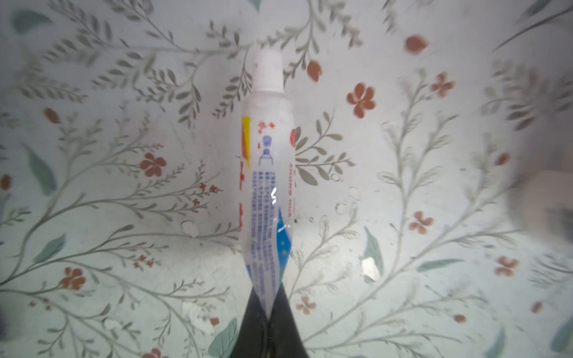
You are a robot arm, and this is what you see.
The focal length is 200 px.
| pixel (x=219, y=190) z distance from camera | 11.8 cm |
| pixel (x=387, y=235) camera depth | 11.8 cm |
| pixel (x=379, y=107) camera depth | 10.9 cm |
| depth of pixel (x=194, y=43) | 10.8 cm |
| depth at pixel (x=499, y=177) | 11.1 cm |
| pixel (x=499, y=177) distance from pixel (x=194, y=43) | 18.2 cm |
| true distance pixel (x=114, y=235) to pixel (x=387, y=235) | 16.7 cm |
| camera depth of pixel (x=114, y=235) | 12.5 cm |
